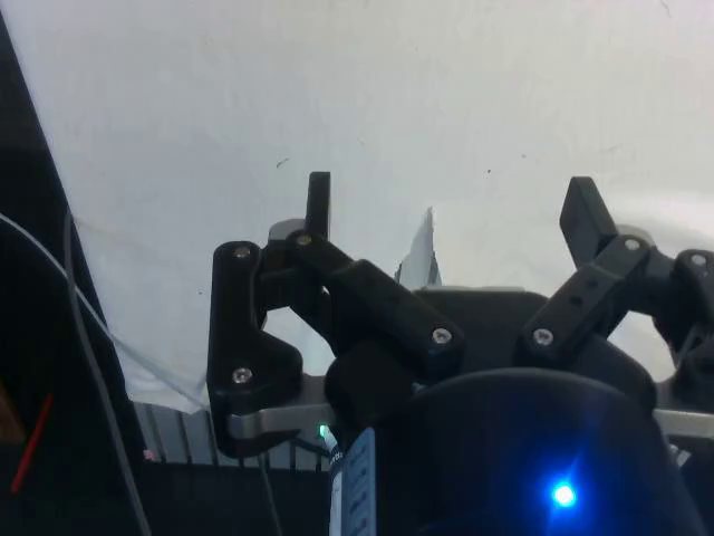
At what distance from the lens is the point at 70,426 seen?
1.114 meters

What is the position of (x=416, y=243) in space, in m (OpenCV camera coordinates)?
(0.060, -0.037, 0.703)

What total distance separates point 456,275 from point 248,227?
23.2 centimetres

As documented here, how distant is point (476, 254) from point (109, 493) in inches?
27.66

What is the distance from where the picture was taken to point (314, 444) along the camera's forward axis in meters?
1.021

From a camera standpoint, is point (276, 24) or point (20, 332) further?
point (20, 332)

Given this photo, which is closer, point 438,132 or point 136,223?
point 438,132

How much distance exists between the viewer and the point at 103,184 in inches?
26.80

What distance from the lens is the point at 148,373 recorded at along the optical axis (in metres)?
0.897

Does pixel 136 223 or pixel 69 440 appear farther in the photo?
pixel 69 440

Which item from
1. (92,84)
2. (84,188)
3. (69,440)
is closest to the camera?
(92,84)

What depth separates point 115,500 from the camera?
104.7 cm

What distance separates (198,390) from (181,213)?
30.2cm

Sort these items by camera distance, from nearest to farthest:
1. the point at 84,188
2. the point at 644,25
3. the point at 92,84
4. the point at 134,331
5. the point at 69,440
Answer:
1. the point at 644,25
2. the point at 92,84
3. the point at 84,188
4. the point at 134,331
5. the point at 69,440

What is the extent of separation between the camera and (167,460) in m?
1.065

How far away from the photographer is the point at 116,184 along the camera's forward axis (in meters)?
0.680

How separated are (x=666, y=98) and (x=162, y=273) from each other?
53.8 cm

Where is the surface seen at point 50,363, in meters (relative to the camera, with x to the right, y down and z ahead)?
(-0.532, 0.144, 1.181)

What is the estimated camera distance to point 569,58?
56.6cm

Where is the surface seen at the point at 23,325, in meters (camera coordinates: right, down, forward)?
(-0.593, 0.080, 1.212)

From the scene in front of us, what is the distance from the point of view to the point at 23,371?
1175 millimetres

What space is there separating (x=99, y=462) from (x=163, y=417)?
0.597 feet

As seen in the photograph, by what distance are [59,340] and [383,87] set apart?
864mm
